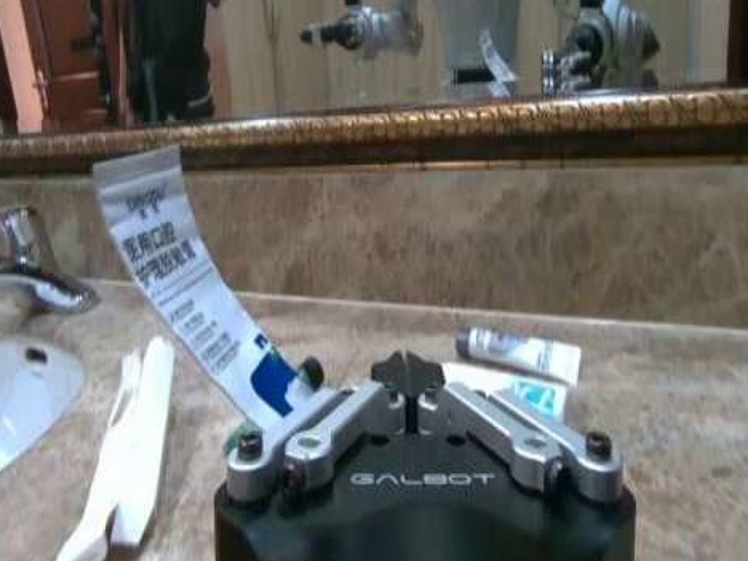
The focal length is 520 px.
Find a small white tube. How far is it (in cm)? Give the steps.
Position in the image: (553, 360)
Edge pixels: (457, 336), (579, 367)
Size in the image = √((579 - 457)² + (367 - 336)²) = 126 px
Actual size ≈ 11.4 cm
Distance = focal length · actual size / size in the image = 520 · 11.4 / 126 = 47.0 cm
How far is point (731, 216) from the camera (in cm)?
47.5
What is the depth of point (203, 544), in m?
0.367
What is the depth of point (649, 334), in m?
0.505
